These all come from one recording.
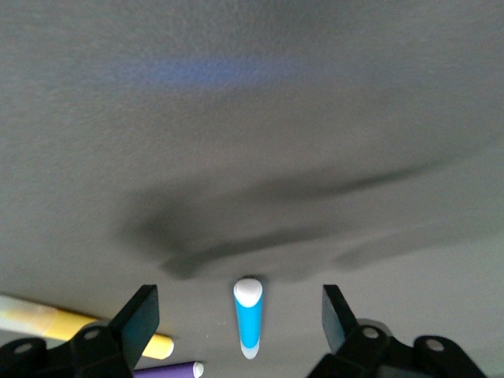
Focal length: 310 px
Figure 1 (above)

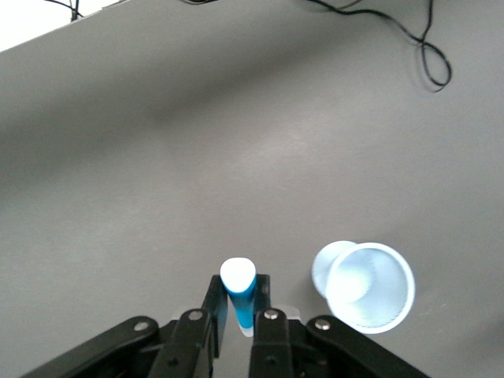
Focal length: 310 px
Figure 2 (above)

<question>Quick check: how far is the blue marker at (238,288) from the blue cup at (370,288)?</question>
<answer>30.8 cm.</answer>
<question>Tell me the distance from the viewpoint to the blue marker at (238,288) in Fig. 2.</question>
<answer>13.8 cm.</answer>
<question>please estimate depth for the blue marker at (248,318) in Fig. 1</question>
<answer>17.9 cm.</answer>
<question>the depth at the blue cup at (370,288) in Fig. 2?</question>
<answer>39.0 cm.</answer>
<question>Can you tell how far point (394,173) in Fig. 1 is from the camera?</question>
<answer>10.4 cm.</answer>
